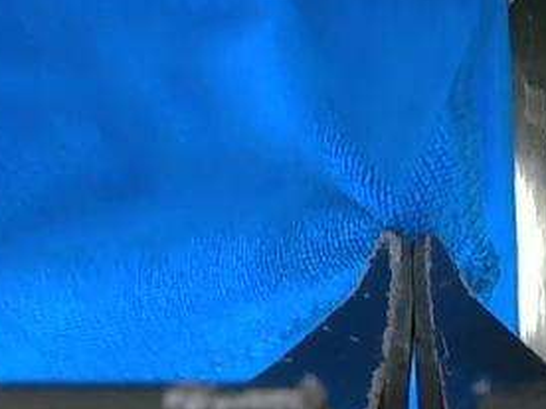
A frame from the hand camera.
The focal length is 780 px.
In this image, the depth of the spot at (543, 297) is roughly 301 millimetres.
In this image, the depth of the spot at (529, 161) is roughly 282 millimetres.
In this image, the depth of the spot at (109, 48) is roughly 281 millimetres.
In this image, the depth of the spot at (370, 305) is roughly 106 millimetres.
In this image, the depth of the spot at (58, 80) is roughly 286 millimetres.
